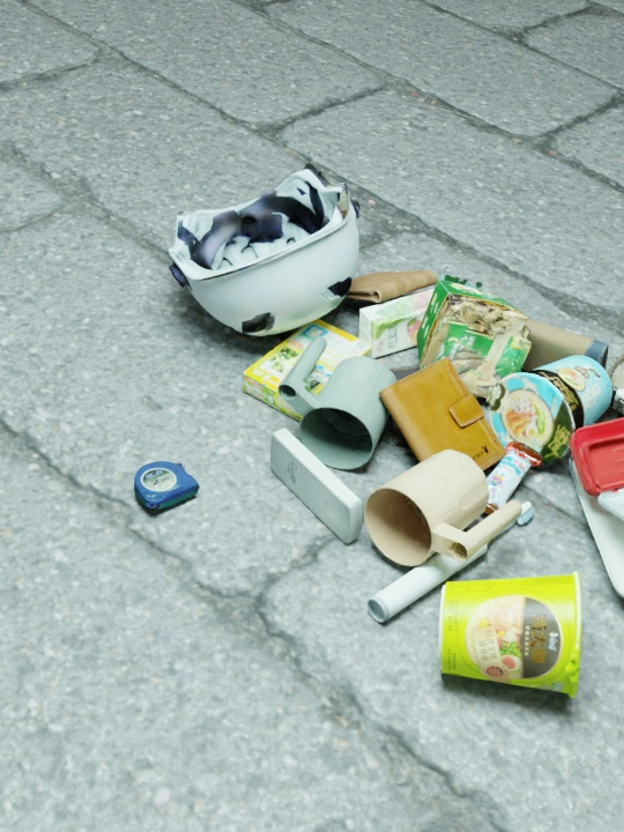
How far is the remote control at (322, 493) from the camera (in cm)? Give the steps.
Opposite edges: (271, 442), (361, 529)
Real size across the view ≈ 12.8 cm
Apparent size = √((361 - 271)² + (529 - 442)²) = 125 px
Focal length ≈ 1060 px
Depth = focal length × real size / apparent size = 1060 × 12.8 / 125 = 108.5 cm
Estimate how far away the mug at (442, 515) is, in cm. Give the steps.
Opposite edges: (377, 549), (486, 477)
Real size across the view ≈ 12.8 cm
Apparent size = √((486 - 377)² + (549 - 477)²) = 131 px
Depth = focal length × real size / apparent size = 1060 × 12.8 / 131 = 103.6 cm
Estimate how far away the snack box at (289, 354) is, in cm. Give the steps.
Opposite edges: (264, 403), (342, 329)
Real size across the view ≈ 12.4 cm
Apparent size = √((342 - 264)² + (403 - 329)²) = 108 px
Depth = focal length × real size / apparent size = 1060 × 12.4 / 108 = 121.7 cm
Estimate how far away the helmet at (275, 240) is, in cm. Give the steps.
Opposite edges: (177, 282), (357, 215)
Real size across the view ≈ 22.9 cm
Apparent size = √((357 - 177)² + (282 - 215)²) = 192 px
Depth = focal length × real size / apparent size = 1060 × 22.9 / 192 = 126.4 cm
